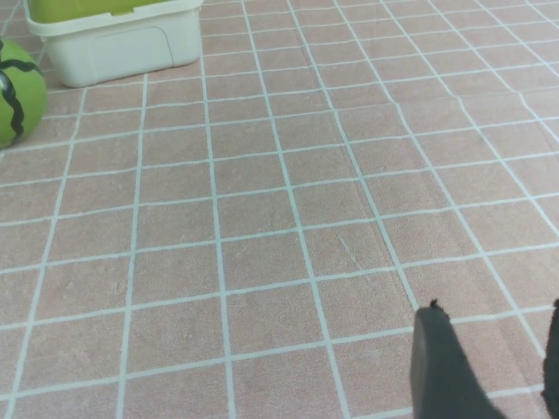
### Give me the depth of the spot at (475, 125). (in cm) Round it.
Estimated at 37 centimeters.

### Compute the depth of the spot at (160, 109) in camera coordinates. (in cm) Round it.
41 centimeters from the camera.

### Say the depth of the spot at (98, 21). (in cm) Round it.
41 centimeters from the camera.

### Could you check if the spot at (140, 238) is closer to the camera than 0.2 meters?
No.

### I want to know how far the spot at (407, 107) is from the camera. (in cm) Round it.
Around 39 centimeters.

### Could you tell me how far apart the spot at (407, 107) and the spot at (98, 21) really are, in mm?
My estimate is 245 millimeters.

